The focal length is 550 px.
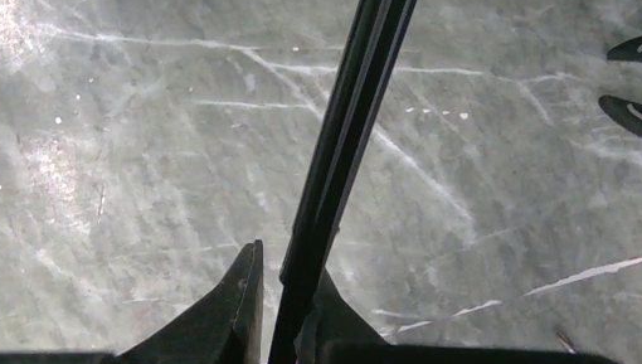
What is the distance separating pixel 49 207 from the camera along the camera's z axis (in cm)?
26.5

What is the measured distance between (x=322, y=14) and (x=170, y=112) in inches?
3.57

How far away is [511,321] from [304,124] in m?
0.150

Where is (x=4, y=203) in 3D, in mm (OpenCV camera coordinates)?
(-156, 11, 263)

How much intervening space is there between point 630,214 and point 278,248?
0.613 ft

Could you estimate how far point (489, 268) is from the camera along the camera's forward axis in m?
0.286

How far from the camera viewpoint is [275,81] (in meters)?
0.275

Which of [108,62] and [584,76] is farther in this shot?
[584,76]

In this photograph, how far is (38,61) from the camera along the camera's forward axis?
10.38 inches

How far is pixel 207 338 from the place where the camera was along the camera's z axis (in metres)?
0.084

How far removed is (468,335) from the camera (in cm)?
28.6

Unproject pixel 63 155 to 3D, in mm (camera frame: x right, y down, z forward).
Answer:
(-127, -13, 265)

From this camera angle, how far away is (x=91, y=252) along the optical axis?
26.7cm

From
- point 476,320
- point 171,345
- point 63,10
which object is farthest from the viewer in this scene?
point 476,320

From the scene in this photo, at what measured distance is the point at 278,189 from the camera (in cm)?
27.5

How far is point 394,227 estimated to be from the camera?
0.923ft

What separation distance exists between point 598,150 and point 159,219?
23.0 cm

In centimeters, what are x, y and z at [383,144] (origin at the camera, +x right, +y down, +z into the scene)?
(3.1, -1.9, 28.0)

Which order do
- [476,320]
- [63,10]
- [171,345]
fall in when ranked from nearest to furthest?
1. [171,345]
2. [63,10]
3. [476,320]

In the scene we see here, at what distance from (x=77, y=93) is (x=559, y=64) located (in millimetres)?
246

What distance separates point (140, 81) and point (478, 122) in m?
0.173

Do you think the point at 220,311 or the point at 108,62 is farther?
the point at 108,62

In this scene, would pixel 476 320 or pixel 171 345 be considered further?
pixel 476 320
